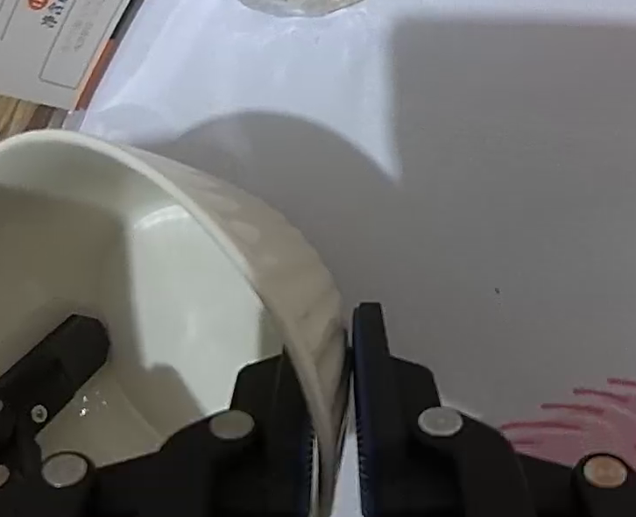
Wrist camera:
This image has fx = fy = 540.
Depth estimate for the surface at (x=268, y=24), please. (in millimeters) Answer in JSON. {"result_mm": 165}
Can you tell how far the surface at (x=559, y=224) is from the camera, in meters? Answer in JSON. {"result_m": 0.144}
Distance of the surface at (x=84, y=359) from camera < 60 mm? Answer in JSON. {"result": false}
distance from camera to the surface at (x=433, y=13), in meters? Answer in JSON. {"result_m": 0.146}
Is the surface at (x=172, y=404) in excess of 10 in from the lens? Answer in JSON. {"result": false}
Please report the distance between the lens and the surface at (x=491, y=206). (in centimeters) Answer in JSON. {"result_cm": 15.0}
